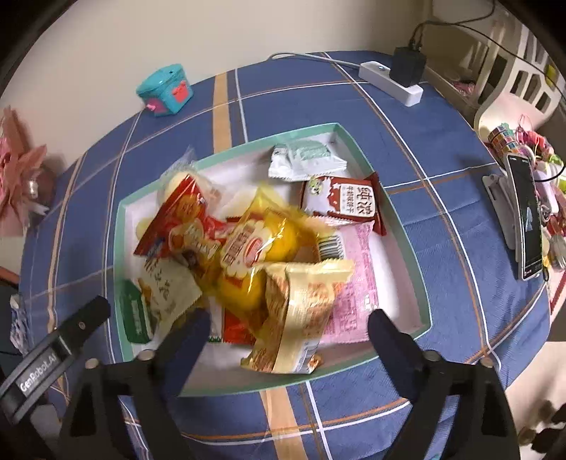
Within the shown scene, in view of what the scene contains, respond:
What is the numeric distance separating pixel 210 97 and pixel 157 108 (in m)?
0.104

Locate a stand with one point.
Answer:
(500, 211)

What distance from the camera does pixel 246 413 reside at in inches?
6.21

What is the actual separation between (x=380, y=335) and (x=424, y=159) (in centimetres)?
24.3

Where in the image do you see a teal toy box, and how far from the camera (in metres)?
[165,88], 0.250 metres

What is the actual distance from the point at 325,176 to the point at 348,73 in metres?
0.287

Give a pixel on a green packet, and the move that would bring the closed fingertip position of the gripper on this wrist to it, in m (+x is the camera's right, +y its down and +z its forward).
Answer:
[132,315], offset (-0.126, 0.017, 0.010)

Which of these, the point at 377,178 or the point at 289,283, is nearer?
the point at 289,283

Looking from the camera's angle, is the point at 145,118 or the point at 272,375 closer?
the point at 272,375

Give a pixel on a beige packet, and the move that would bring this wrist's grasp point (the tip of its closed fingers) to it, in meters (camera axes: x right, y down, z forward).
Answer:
(300, 311), offset (0.007, -0.001, -0.009)

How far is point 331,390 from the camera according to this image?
15.9cm

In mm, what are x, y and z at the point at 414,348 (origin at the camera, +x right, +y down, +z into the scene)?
(51, 39, 69)

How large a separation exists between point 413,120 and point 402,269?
0.780 feet

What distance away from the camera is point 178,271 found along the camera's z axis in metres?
0.161

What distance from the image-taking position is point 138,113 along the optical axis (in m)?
0.342

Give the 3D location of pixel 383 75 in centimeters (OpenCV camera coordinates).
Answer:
(16.1, -28.8, 24.7)

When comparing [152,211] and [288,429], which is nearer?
[288,429]

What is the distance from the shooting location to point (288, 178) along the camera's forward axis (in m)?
0.188

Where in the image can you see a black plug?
(408, 66)

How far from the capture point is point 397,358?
0.071 meters

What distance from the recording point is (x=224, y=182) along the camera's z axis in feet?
0.767

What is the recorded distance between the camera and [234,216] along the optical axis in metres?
0.219
